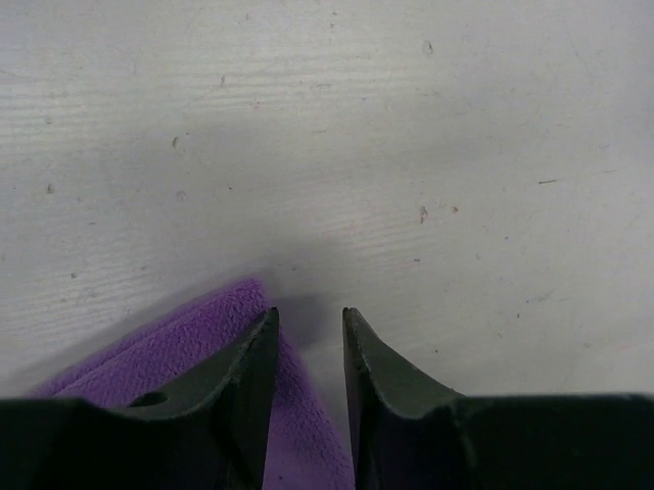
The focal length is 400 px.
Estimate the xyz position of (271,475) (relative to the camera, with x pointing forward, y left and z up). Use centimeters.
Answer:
(17.9, 2.8, -10.3)

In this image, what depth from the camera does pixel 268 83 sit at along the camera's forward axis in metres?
0.14

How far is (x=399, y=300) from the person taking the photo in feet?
0.58

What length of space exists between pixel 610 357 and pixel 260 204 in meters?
0.21

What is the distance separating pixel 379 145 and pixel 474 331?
0.335 ft

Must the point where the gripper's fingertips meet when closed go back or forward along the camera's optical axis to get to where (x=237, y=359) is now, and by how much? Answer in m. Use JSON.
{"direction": "back", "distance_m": 0.053}

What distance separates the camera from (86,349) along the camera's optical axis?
150 mm

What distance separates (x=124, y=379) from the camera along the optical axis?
15.2cm

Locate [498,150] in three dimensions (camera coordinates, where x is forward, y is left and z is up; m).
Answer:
(0.171, -0.071, 0.042)

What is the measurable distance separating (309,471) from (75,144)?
16.6cm

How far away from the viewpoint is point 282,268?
161 mm

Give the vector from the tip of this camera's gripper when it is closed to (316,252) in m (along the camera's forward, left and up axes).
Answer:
(0.014, -0.001, 0.023)

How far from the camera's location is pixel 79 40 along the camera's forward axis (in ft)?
0.41

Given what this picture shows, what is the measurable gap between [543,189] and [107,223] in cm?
18.2

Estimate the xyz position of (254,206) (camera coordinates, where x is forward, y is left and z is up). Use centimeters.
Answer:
(15.2, 3.0, 1.6)

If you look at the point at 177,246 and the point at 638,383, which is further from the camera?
the point at 638,383

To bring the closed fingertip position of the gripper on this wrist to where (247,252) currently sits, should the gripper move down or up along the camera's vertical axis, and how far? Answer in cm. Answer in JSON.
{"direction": "up", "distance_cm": 2.3}

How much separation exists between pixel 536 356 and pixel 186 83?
8.17 inches

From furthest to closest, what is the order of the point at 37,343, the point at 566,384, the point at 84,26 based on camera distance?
the point at 566,384, the point at 37,343, the point at 84,26

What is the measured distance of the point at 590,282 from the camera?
204 mm

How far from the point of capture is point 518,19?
15.9 cm

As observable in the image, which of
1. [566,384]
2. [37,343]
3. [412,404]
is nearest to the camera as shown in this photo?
[412,404]

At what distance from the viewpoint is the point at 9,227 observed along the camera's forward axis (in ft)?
0.44

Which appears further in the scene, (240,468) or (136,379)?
(136,379)

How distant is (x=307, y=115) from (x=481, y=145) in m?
0.08

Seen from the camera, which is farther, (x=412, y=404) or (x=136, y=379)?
(x=136, y=379)

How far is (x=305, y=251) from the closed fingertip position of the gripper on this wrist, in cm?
2.7
